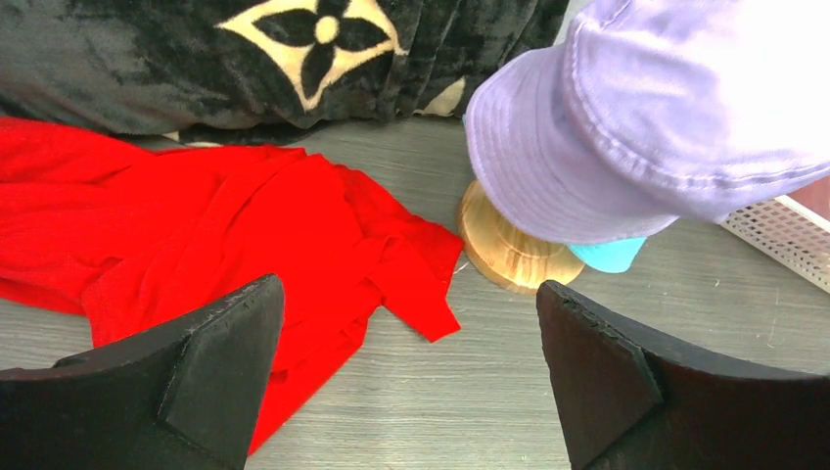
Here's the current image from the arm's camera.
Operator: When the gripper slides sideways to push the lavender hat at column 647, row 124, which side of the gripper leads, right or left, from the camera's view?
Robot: right
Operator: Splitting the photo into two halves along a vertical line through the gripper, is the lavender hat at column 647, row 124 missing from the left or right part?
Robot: left
